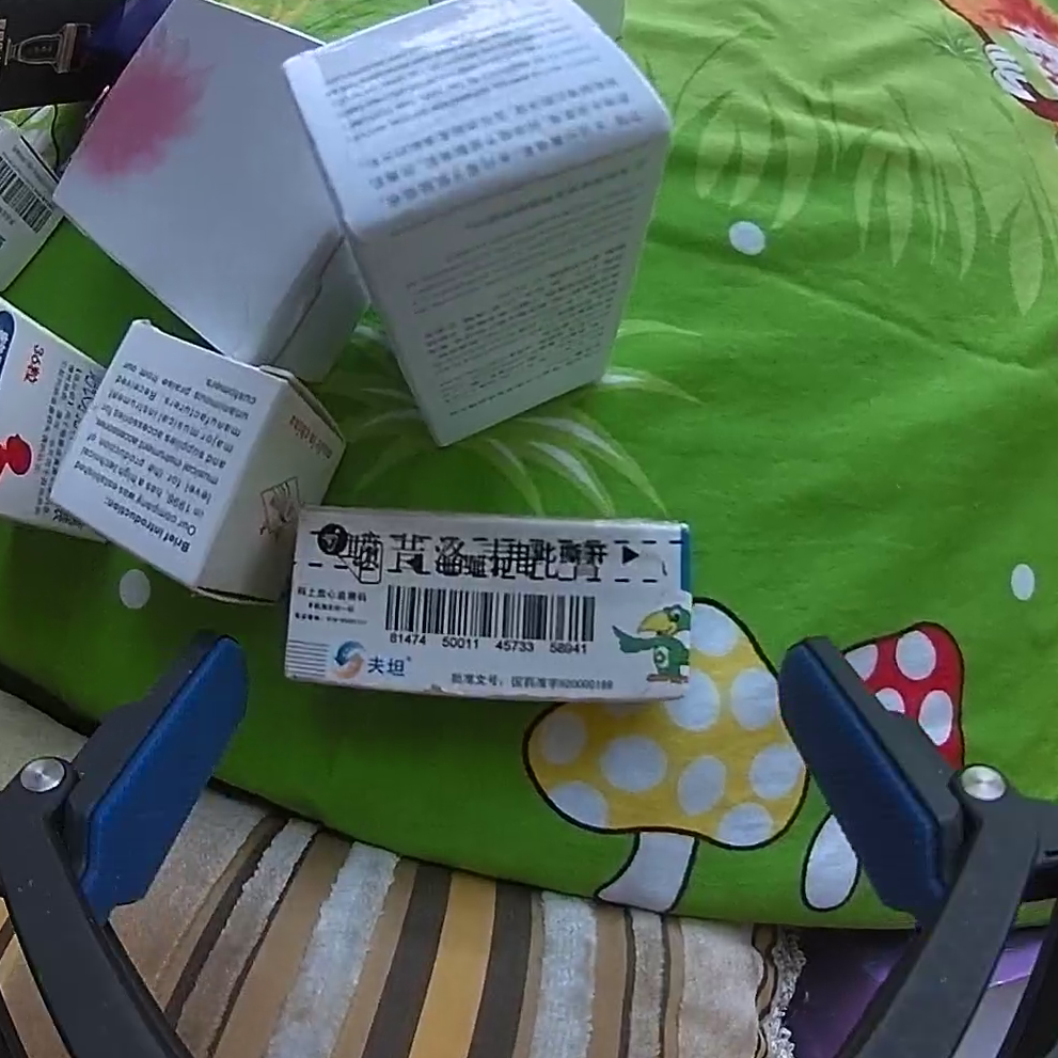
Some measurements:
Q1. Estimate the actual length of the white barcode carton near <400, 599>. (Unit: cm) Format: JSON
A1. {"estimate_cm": 7.2}

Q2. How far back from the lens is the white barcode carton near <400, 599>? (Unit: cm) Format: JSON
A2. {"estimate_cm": 11.4}

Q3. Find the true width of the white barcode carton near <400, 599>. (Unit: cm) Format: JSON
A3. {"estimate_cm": 3.3}

